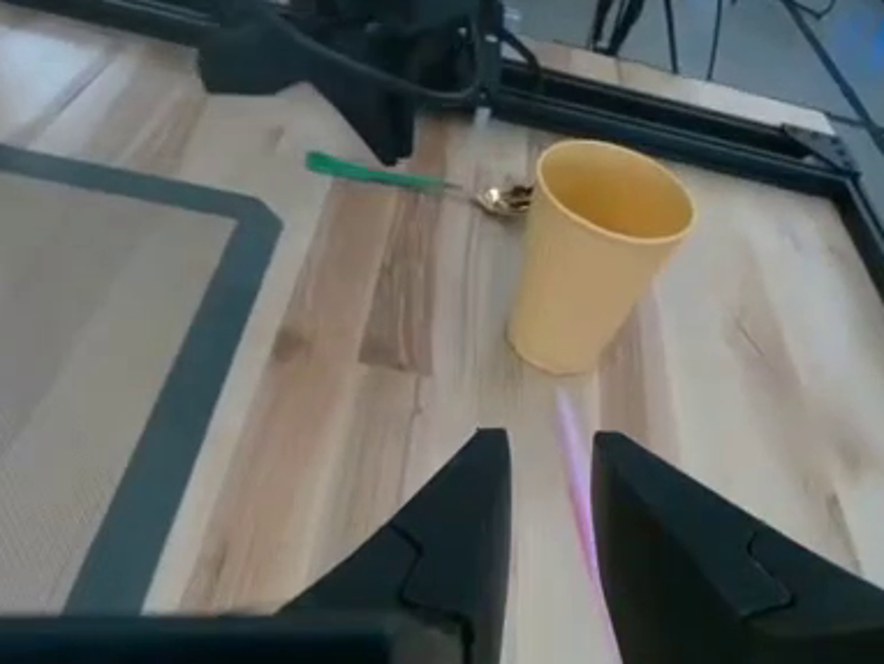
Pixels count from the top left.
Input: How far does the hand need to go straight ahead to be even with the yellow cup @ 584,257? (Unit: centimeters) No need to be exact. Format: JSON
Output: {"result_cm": 24}
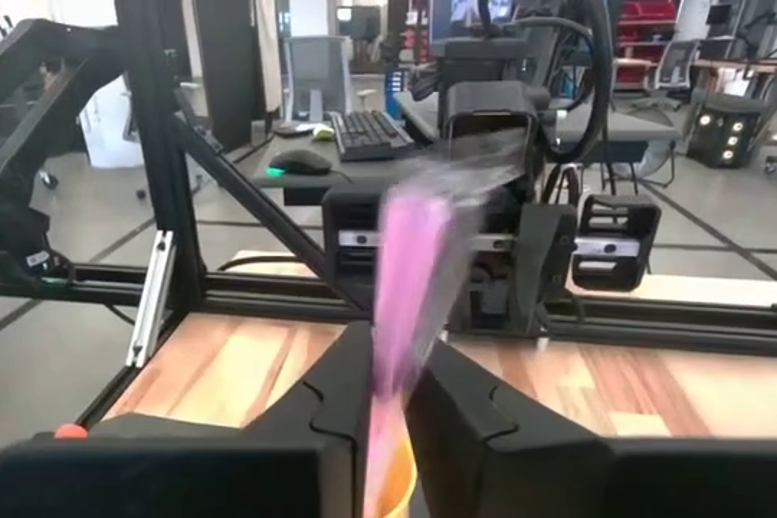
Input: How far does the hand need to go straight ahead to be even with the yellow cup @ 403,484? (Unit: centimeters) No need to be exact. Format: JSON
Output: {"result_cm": 9}
